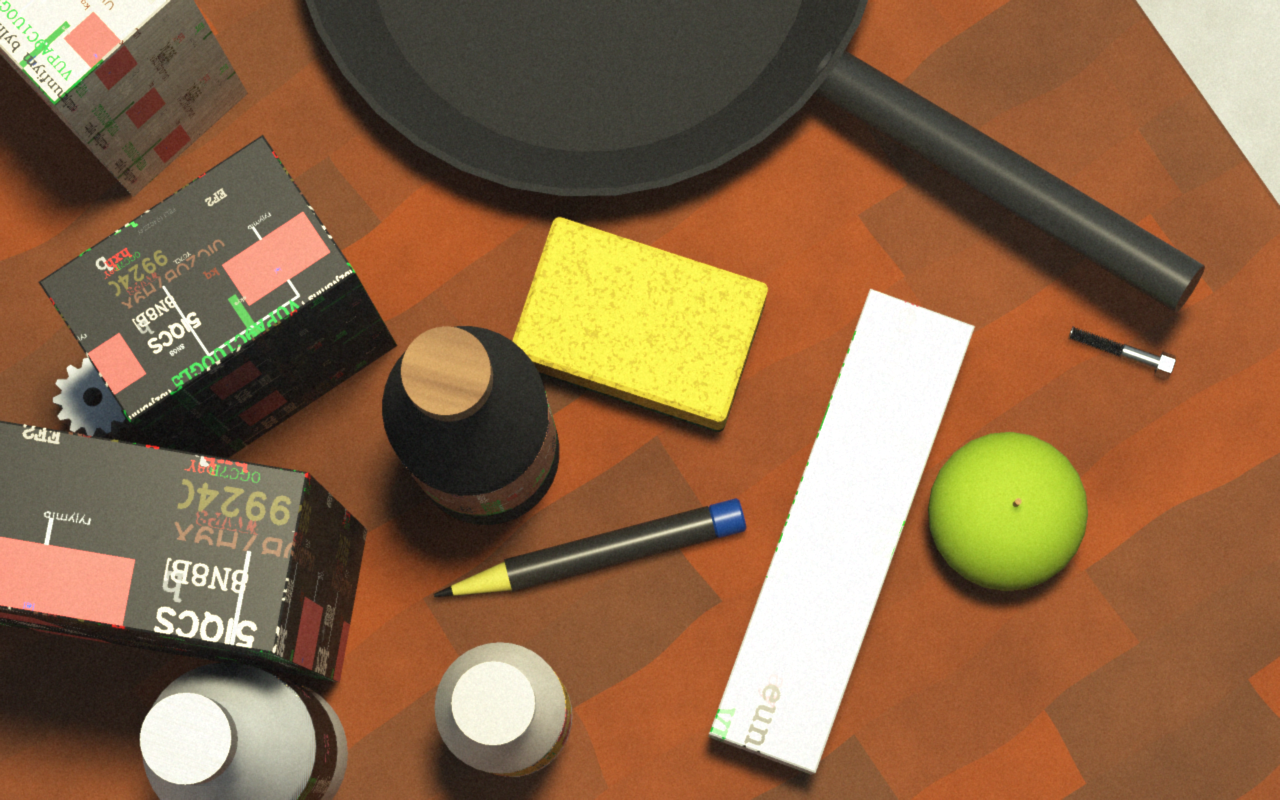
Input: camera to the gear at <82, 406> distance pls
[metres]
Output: Around 1.27 m
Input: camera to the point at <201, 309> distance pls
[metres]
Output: Around 1.12 m
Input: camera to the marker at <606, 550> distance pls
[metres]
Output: Around 1.27 m
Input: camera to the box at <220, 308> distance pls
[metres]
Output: Around 1.12 m
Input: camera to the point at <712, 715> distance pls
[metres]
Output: Around 1.27 m
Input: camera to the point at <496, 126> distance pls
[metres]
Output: Around 1.30 m
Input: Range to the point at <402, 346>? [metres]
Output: Around 1.29 m
